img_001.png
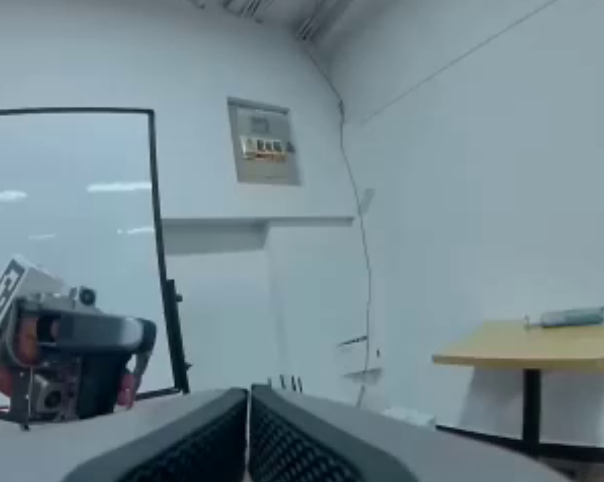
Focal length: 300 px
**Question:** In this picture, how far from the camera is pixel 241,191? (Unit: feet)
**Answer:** 5.3 feet

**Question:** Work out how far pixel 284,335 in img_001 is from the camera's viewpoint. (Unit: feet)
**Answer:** 5.4 feet

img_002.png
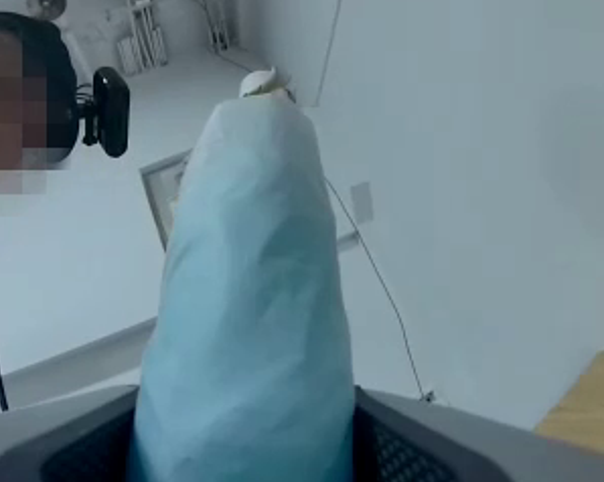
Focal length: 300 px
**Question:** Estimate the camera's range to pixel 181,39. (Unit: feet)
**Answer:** 5.5 feet

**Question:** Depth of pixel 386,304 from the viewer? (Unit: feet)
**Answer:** 4.5 feet

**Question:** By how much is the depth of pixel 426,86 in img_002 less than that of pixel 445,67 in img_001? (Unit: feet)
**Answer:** 2.3 feet

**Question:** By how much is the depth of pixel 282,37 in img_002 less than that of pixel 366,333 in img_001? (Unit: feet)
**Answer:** 1.6 feet

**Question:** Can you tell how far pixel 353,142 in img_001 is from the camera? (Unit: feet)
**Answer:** 7.1 feet

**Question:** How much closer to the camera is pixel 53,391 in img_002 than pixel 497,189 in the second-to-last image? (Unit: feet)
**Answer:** 1.3 feet

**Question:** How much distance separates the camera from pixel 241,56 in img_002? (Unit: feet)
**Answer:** 6.0 feet

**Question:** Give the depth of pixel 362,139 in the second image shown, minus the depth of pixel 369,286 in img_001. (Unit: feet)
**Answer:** -2.6 feet

